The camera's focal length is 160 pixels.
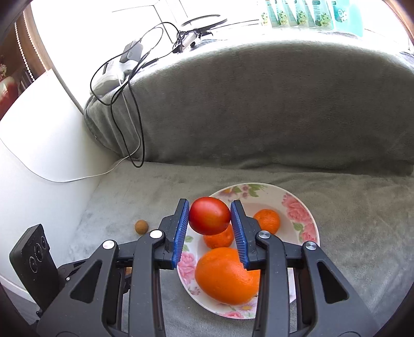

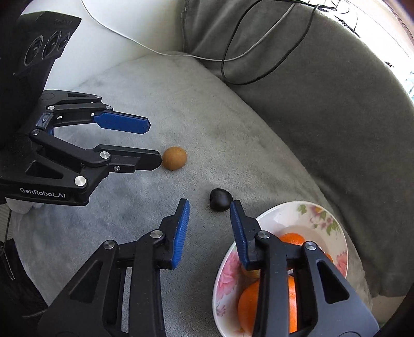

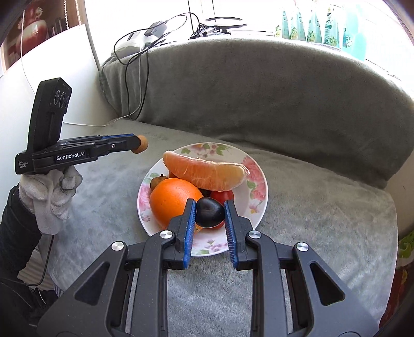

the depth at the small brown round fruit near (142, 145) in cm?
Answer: 20.4 centimetres
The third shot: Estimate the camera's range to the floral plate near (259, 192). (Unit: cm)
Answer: 19.6 centimetres
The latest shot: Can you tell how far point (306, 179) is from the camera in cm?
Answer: 22.5 centimetres
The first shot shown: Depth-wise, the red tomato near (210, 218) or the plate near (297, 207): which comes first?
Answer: the red tomato
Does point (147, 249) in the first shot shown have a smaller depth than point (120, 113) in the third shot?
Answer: yes
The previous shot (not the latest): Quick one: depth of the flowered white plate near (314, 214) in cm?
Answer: 14.5 centimetres
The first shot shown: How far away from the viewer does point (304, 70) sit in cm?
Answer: 13.1 centimetres
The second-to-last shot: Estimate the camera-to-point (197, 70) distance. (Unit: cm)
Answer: 26.9 centimetres
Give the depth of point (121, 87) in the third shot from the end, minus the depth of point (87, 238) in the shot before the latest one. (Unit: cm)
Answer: 12.5 centimetres
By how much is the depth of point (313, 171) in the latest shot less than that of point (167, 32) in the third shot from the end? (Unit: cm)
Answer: 44.4 centimetres
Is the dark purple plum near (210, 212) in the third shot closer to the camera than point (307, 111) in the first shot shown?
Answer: yes
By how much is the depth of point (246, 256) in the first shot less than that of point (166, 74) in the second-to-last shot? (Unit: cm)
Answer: 18.5 centimetres
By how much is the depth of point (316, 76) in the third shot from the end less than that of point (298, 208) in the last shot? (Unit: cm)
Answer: 6.5 centimetres
